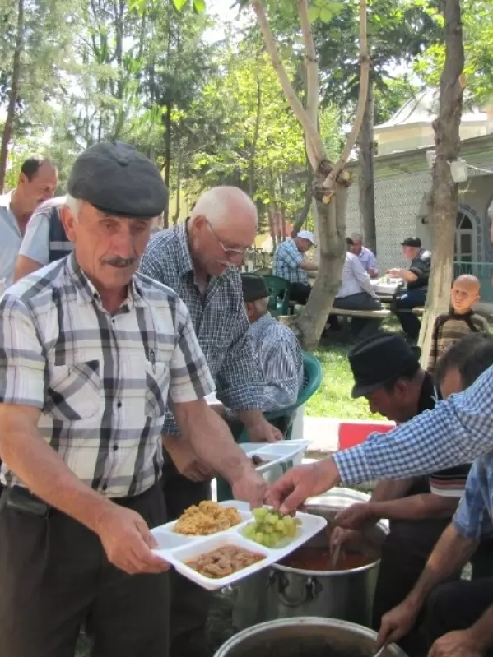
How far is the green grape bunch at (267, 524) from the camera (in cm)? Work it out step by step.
Edge pixels: (249, 522), (294, 538)
True size ≈ 15.1 cm
Size in the image = √((294 − 249)² + (538 − 522)²) = 48 px
Focal length ≈ 810 px
Distance = focal length × true size ÷ size in the image = 810 × 15.1 ÷ 48 = 254.8 cm
